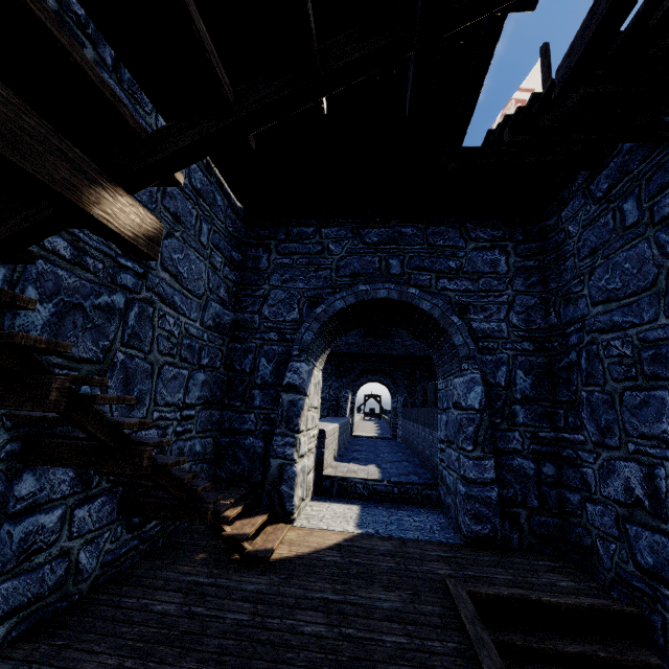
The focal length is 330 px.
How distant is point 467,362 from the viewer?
593 cm

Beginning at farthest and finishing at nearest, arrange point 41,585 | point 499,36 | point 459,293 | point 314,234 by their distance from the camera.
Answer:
point 314,234, point 459,293, point 499,36, point 41,585

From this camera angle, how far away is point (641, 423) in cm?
394

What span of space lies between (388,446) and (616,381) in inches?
433

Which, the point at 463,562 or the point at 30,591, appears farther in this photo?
the point at 463,562

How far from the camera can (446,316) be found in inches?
242

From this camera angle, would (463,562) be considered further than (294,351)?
No

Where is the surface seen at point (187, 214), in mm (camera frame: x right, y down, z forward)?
(-2200, -1793, 5012)

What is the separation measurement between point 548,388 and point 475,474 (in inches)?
76.6

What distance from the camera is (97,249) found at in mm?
3426

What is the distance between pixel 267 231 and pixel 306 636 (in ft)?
21.1

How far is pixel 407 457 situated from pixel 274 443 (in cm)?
719

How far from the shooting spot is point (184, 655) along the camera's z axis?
8.91 ft

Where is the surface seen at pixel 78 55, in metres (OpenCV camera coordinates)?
(-0.79, -0.86, 1.04)

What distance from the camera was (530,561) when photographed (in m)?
4.83

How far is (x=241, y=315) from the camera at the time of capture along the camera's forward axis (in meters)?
6.62

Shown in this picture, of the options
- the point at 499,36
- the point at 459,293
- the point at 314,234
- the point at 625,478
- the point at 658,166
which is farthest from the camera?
the point at 314,234

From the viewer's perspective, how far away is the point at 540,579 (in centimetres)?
433

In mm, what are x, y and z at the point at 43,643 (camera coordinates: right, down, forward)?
(-2397, 2543, 2754)

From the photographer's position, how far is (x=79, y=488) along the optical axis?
131 inches

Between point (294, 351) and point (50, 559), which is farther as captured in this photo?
point (294, 351)

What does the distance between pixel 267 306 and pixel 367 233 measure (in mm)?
2507

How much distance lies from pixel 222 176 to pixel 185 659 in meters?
6.44
